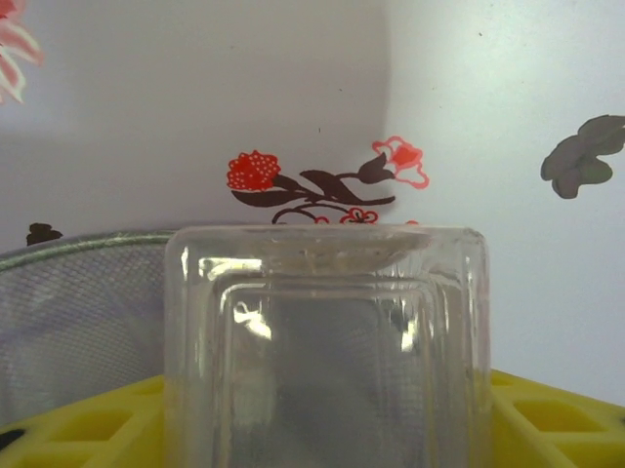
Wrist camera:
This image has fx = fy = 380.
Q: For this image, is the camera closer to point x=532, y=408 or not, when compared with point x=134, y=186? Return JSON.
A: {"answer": true}
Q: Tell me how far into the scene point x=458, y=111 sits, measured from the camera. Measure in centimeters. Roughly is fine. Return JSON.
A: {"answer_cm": 17}
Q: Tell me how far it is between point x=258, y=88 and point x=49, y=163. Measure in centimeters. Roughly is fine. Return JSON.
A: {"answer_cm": 14}
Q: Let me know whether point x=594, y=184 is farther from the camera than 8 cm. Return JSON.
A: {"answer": true}
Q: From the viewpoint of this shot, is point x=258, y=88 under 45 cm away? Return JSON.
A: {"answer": true}
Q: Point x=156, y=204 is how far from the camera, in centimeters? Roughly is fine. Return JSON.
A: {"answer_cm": 23}
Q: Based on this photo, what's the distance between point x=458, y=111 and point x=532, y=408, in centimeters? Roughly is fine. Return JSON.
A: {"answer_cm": 14}
